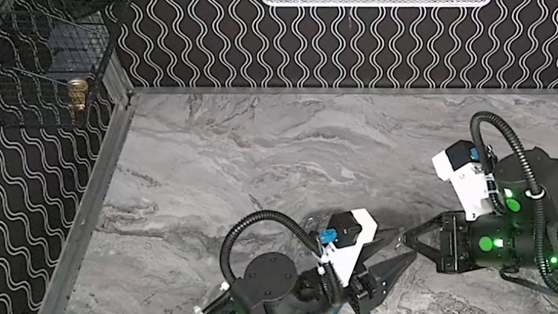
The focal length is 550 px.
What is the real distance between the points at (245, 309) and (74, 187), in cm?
67.5
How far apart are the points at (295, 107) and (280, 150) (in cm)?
12.3
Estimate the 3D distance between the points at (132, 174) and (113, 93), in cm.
25.2
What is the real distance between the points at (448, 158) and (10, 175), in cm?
68.8
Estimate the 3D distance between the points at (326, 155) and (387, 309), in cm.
34.5
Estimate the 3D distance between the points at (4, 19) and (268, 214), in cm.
53.7
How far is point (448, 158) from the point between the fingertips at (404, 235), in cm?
11.8
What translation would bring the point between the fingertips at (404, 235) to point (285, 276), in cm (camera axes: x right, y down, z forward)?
-13.6, 2.8, -10.1
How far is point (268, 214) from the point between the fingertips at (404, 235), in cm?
20.5
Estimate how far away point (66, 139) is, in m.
1.042
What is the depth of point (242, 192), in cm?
106.2
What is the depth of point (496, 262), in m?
0.589
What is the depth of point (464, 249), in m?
0.605
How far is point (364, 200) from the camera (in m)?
1.050
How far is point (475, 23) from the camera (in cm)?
113.5
